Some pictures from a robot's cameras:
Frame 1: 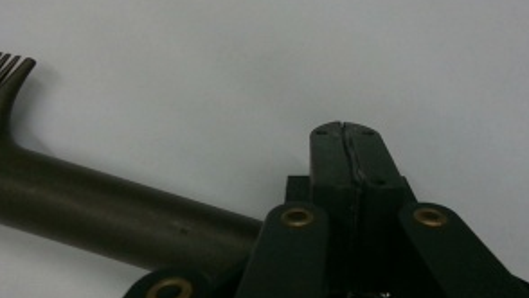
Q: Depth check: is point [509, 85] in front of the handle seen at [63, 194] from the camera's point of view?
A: no
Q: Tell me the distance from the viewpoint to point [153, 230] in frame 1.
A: 8.5 cm
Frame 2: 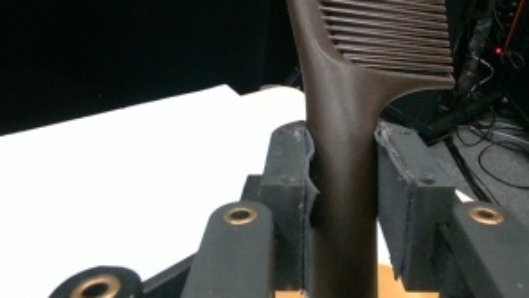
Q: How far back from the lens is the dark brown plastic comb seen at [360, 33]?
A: 8.5 cm
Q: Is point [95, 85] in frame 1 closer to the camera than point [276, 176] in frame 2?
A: no
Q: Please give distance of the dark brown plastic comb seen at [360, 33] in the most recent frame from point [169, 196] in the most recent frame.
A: 25.6 cm
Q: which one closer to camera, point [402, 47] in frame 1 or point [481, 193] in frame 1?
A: point [481, 193] in frame 1
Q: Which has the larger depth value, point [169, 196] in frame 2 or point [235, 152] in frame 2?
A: point [235, 152] in frame 2
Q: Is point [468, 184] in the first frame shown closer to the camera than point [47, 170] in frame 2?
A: yes
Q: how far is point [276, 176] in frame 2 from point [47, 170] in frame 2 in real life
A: 31.9 cm
